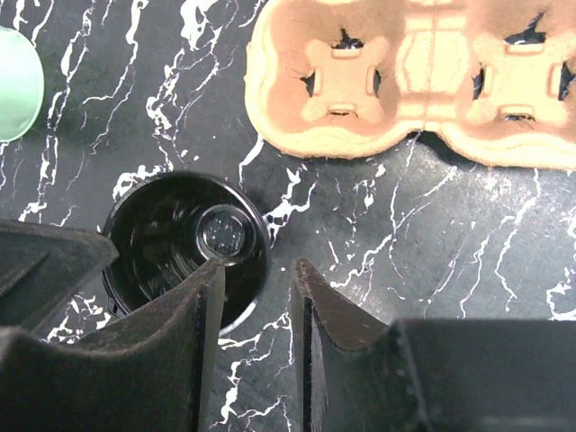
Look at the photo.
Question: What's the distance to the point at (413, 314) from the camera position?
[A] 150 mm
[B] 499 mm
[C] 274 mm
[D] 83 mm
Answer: C

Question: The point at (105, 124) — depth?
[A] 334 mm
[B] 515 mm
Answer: A

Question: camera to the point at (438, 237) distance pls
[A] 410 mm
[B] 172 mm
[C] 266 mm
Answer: C

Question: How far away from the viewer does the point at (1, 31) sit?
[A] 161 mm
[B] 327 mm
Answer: B

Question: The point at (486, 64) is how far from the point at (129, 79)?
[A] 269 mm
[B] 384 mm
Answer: A

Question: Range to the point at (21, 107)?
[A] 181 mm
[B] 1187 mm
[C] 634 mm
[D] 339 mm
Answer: D

